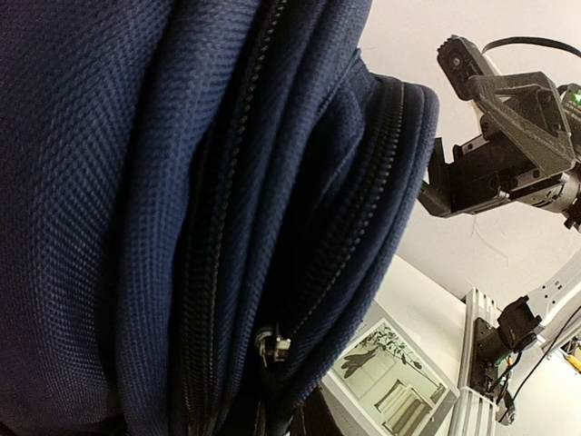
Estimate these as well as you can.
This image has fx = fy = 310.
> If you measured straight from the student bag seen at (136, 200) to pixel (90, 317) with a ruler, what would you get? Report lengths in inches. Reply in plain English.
~1.3 inches
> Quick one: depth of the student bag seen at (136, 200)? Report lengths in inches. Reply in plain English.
It's roughly 2.2 inches from the lens.
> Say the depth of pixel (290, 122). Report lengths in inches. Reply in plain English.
About 2.4 inches.
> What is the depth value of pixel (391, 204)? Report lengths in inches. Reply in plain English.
2.6 inches, roughly.
